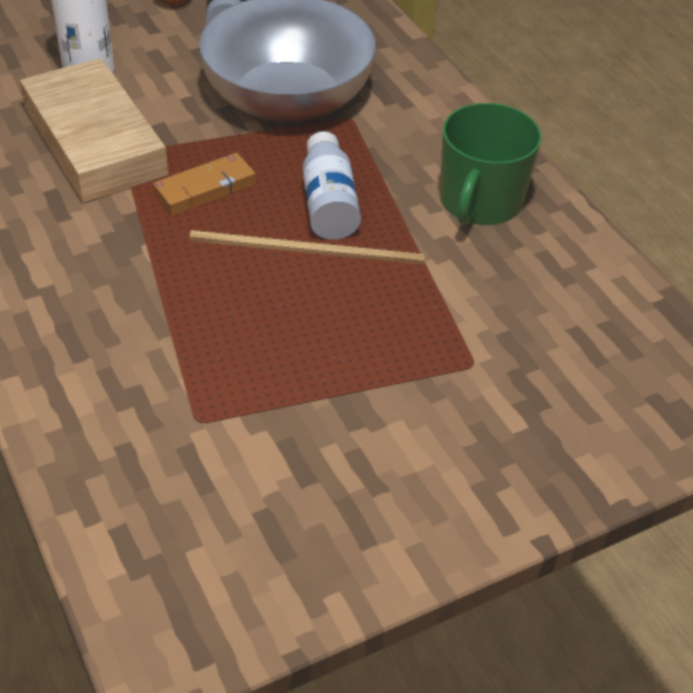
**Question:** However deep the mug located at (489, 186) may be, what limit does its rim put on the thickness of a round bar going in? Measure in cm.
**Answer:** 8.3

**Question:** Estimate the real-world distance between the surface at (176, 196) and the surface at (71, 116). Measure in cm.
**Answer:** 14.0

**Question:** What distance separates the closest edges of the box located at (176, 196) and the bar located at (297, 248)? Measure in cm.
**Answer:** 3.1

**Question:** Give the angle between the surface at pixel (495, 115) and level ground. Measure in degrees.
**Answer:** 87

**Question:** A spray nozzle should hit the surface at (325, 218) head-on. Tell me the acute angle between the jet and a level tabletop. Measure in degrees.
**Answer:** 0

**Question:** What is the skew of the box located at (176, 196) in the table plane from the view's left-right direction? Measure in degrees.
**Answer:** 33

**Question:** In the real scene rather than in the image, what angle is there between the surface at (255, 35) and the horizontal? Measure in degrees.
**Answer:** 54

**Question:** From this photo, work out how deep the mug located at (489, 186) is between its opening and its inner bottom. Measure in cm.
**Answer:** 7.2

